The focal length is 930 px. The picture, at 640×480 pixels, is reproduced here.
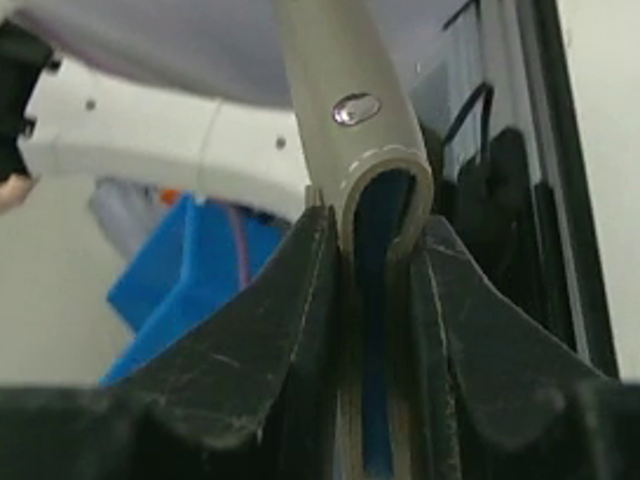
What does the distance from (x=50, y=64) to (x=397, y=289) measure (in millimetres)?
495

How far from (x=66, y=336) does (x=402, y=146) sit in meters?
2.73

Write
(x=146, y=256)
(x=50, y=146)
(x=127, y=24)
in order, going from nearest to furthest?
(x=50, y=146) < (x=127, y=24) < (x=146, y=256)

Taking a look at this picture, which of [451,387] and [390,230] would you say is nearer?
[451,387]

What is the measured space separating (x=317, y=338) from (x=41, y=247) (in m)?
2.90

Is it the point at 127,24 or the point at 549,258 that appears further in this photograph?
the point at 127,24

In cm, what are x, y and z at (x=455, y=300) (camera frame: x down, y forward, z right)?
(0.7, 10.2, 1.5)

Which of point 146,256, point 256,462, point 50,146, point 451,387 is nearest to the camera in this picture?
point 256,462

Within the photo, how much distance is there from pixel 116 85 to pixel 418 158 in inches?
19.11

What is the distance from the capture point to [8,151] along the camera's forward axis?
574 millimetres

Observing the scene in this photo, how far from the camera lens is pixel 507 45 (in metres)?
0.75

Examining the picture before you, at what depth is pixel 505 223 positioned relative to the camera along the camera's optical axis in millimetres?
630

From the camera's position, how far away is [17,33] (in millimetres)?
576

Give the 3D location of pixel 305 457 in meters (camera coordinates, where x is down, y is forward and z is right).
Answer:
(0.019, 0.083, -0.001)

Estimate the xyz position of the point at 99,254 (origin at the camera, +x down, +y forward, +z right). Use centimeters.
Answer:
(3.7, 293.4, -67.3)

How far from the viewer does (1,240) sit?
282.7 cm

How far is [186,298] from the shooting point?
2.926 feet

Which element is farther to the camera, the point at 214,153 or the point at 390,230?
the point at 214,153

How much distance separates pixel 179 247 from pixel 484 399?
953 millimetres

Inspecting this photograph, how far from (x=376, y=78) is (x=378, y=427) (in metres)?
0.05

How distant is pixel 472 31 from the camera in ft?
2.67

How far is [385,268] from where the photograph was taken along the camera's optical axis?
132 millimetres

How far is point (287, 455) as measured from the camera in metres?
0.07
